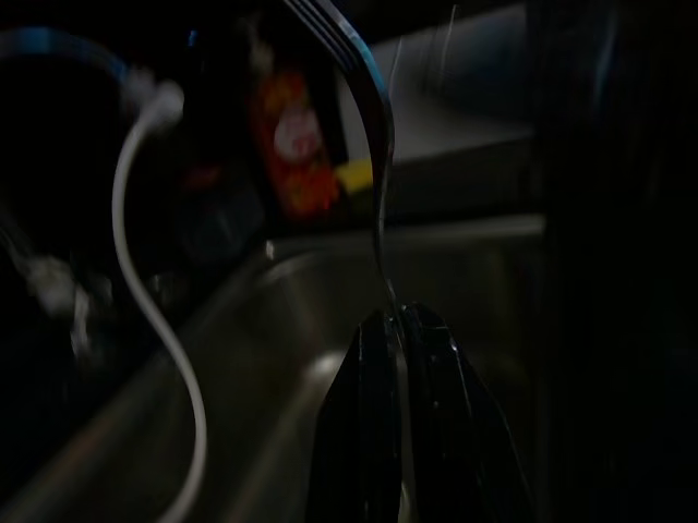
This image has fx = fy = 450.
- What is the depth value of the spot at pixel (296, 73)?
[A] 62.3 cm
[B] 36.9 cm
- A
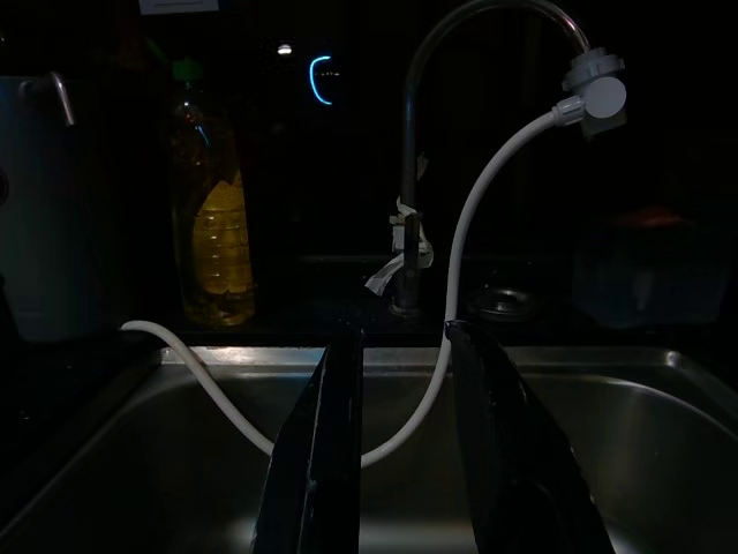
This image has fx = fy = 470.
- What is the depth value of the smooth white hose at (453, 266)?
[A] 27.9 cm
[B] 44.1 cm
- B
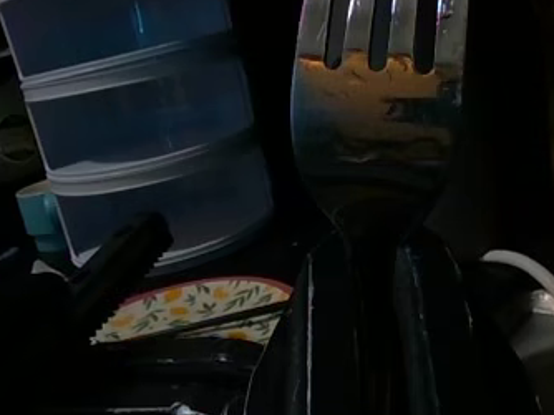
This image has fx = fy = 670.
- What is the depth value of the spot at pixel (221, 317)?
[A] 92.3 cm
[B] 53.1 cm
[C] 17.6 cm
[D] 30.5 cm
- B
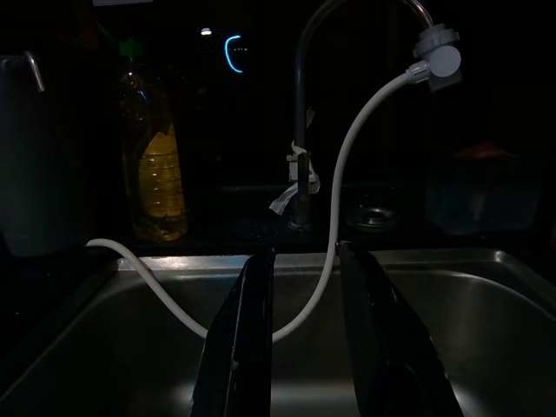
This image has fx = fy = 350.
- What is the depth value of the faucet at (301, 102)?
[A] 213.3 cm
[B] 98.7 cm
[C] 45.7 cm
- C
